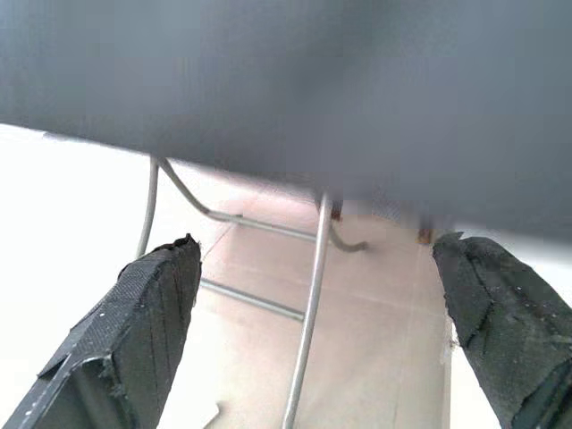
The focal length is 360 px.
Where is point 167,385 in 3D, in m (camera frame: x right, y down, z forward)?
(-0.026, 0.038, 0.078)

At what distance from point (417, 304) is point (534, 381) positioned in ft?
2.917

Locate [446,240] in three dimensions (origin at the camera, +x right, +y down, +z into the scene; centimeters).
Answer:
(4.3, 0.8, 9.7)

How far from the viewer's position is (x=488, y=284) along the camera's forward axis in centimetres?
7.5

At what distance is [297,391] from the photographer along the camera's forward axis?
67.6cm

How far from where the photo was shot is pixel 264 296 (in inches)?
35.93

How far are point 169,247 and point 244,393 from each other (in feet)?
2.330

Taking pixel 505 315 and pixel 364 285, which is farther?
pixel 364 285

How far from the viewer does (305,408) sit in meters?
0.681

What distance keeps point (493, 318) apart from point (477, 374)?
1.6 cm

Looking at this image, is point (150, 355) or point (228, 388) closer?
point (150, 355)

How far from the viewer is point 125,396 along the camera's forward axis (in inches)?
2.48

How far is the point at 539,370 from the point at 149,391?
7.1 cm

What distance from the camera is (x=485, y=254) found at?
0.274ft

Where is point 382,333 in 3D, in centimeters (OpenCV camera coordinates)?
(21.7, 28.3, 81.9)

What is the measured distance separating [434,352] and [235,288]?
0.494m

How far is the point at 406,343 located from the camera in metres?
0.797

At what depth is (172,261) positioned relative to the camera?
0.084 m

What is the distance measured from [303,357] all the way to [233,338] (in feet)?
0.646

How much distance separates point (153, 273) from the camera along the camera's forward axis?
7.7 cm

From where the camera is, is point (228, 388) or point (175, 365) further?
point (228, 388)
